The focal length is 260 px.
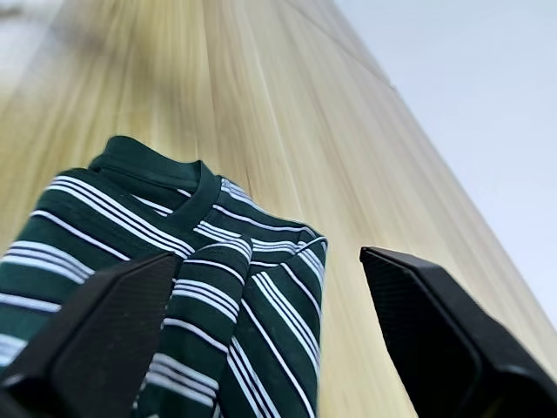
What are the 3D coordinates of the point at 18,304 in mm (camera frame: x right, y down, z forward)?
(-115, 36, 115)

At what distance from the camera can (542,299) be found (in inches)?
20.76

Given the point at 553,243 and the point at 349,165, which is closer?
the point at 349,165

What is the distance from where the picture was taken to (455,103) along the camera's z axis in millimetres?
616

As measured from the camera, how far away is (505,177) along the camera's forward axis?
0.561 m

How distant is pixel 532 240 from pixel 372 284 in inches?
26.08

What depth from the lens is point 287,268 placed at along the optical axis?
0.667 ft

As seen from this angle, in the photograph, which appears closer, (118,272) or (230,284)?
(118,272)

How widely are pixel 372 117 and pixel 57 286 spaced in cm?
56.8

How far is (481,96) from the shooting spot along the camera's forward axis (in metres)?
0.574

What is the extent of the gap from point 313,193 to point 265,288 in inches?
6.17

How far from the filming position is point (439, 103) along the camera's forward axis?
2.124 feet

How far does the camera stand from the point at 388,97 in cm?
68.2

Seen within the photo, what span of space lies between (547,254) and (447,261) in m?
0.298

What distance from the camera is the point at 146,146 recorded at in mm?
188

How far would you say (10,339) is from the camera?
109 mm

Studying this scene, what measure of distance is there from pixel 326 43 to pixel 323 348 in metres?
0.657

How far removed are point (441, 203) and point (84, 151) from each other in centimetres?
57.1

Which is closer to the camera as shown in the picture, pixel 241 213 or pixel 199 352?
pixel 199 352

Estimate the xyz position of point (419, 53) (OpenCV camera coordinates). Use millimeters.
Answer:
(363, -435, 676)

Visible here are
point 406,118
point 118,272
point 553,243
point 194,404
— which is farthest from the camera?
point 406,118

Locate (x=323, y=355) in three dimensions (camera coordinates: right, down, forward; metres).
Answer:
(0.035, 0.100, 0.199)

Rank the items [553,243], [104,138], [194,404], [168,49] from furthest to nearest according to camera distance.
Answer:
[553,243], [168,49], [104,138], [194,404]
